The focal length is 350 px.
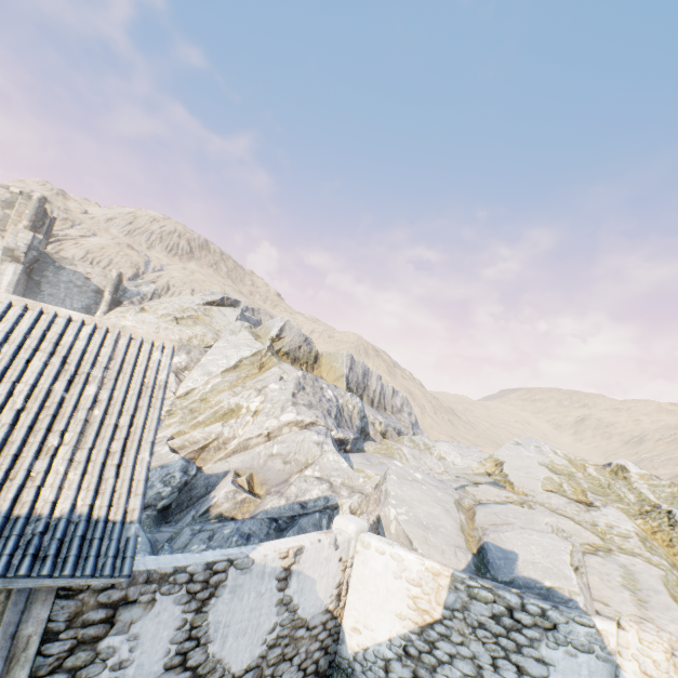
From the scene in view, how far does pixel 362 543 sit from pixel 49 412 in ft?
23.0

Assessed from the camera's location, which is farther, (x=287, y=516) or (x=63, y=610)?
(x=287, y=516)

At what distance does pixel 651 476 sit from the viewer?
14129 millimetres

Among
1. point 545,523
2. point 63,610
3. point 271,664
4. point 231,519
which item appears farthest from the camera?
point 231,519

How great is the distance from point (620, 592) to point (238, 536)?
995cm

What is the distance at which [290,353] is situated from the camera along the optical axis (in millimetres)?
29547

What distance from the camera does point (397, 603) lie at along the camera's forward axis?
7.75 metres

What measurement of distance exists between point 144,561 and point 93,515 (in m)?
1.51

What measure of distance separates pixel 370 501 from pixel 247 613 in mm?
6785

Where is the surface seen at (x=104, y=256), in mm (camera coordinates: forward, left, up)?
(67300, 45715, 15880)

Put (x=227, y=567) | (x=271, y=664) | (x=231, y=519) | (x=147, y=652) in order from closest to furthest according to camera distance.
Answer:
(x=147, y=652) < (x=227, y=567) < (x=271, y=664) < (x=231, y=519)

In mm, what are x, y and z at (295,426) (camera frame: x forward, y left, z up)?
(17385, 2186, -4445)

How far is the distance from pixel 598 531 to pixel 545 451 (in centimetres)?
697

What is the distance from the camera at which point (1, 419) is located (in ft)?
14.5

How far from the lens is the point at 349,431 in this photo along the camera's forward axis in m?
21.1

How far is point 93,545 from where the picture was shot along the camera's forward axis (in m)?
4.02

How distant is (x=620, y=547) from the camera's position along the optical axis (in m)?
10.3

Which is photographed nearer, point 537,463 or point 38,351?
point 38,351

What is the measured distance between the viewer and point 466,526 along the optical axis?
1068cm

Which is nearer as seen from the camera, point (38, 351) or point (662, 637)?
point (38, 351)

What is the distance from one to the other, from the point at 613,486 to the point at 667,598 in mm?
6946

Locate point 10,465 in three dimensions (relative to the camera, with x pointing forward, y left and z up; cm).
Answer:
(413, 395, -153)

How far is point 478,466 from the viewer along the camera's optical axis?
1783 centimetres
